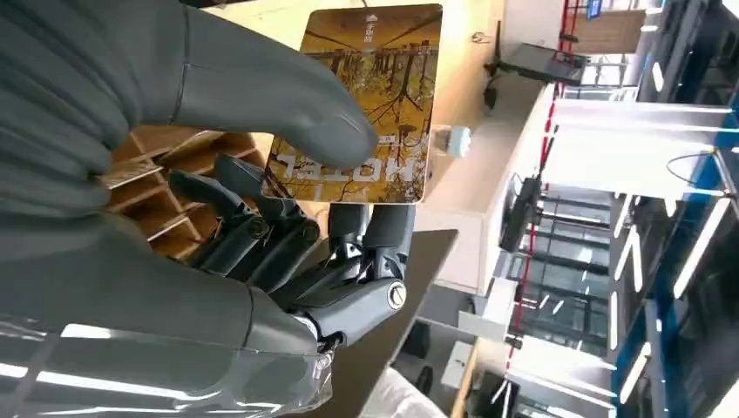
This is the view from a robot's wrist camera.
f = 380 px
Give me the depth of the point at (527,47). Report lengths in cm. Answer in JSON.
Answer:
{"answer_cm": 159.7}
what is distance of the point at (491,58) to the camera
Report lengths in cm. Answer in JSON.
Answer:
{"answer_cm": 154.5}
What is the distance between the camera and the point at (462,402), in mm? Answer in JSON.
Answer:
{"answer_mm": 2625}
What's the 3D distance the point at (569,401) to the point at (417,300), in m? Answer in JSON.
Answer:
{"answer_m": 5.532}
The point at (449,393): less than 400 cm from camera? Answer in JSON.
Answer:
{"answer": true}
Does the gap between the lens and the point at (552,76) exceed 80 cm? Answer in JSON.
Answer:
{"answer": true}
